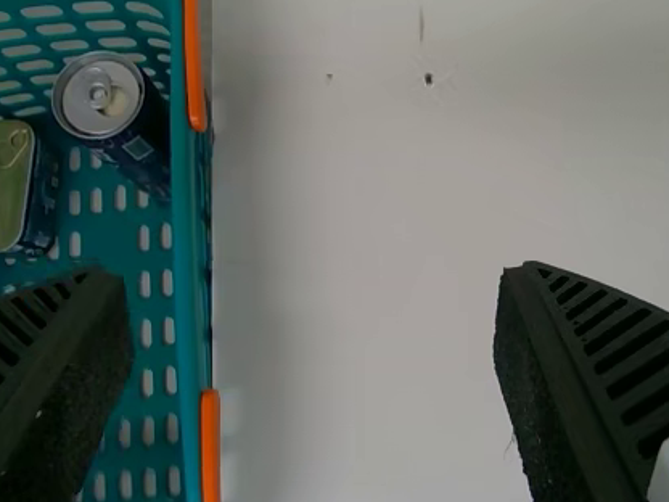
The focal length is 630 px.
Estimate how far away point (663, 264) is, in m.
0.34
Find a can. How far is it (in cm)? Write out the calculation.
Pixel: (4, 214)
Edges: (1, 252), (10, 119)
Span in the image = √((10 − 1)² + (252 − 119)²) = 133 px
Real span ≈ 10.1 cm
Depth = focal length × real span / span in the image = 630 × 10.1 / 133 = 47.8 cm
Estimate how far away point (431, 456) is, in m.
0.33
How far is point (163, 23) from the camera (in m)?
0.39
